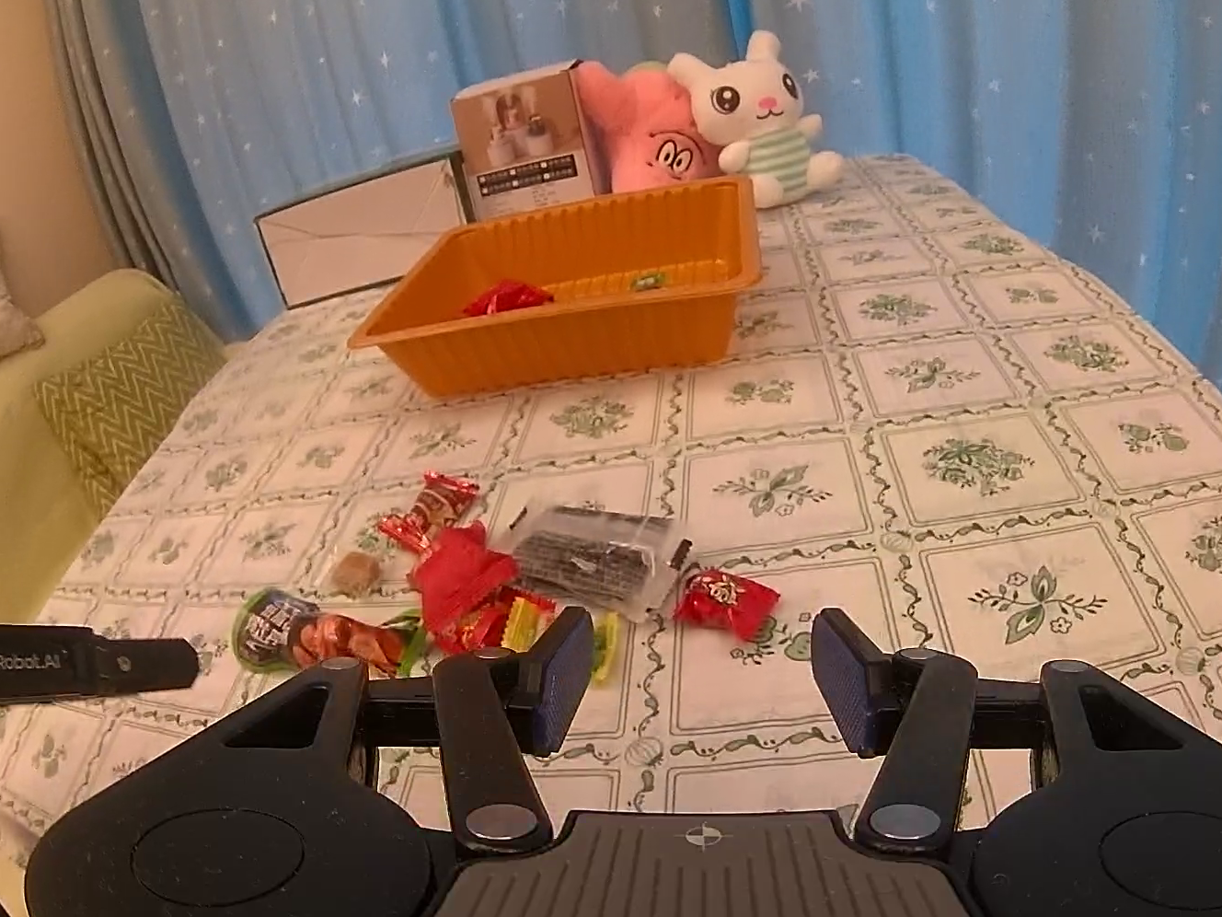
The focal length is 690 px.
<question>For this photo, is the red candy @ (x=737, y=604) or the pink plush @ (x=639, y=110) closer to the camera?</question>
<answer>red candy</answer>
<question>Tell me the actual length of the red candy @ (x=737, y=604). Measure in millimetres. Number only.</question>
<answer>34</answer>
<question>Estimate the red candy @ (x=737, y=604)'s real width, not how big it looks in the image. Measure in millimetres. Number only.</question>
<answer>22</answer>
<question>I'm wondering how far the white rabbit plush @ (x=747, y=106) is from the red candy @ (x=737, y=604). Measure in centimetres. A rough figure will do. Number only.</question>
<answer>54</answer>
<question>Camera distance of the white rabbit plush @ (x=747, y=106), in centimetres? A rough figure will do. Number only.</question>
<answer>61</answer>
